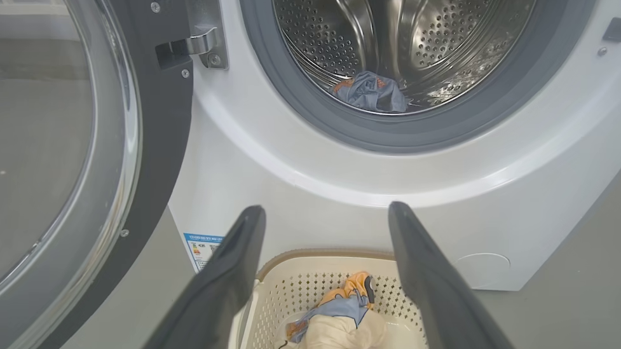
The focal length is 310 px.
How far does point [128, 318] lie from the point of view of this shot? about 465 millimeters
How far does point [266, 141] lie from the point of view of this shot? about 351 millimeters
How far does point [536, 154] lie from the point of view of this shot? about 314 millimeters
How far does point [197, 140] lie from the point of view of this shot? about 339 millimeters
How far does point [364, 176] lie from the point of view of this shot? about 364 millimeters
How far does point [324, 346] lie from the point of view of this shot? about 382 millimeters
